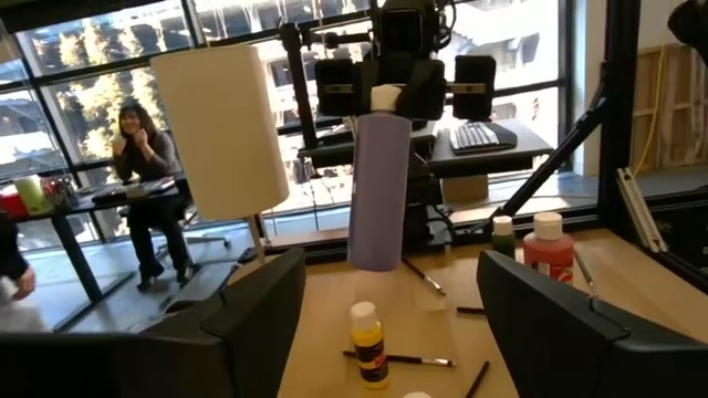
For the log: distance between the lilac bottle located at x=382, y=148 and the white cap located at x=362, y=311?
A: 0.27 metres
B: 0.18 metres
B
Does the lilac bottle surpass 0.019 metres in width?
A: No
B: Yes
B
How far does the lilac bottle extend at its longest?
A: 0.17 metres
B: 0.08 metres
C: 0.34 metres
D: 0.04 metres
A
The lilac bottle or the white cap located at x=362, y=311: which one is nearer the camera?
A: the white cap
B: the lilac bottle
B
